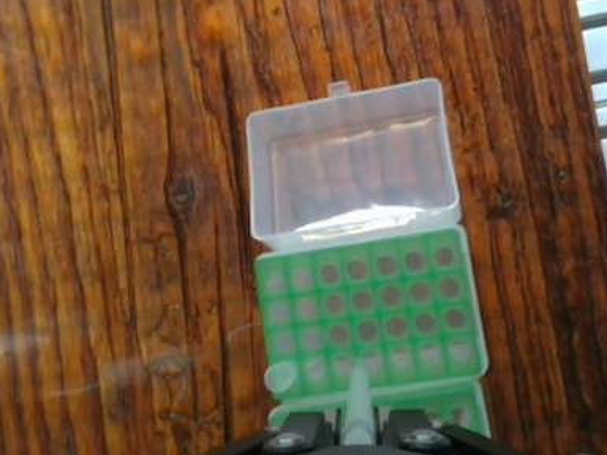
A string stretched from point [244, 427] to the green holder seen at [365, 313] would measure 21 centimeters.
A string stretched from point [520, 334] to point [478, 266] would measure 6 centimeters.
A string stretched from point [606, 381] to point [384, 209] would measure 20 centimeters.
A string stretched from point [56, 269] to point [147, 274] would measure 8 centimeters.
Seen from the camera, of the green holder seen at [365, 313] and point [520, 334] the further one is point [520, 334].
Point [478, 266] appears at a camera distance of 52 centimeters.
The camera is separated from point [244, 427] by 57 centimeters.
